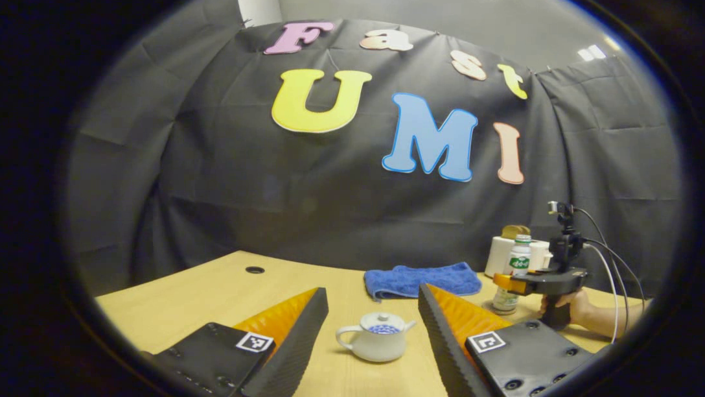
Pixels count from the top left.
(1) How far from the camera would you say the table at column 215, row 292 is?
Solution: roughly 0.361 m
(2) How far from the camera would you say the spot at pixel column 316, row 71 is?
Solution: roughly 0.655 m
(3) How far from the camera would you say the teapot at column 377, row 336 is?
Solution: roughly 0.221 m
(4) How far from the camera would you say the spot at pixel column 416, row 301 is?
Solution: roughly 0.448 m
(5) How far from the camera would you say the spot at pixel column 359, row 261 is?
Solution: roughly 0.712 m
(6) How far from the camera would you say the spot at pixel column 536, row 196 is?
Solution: roughly 0.695 m
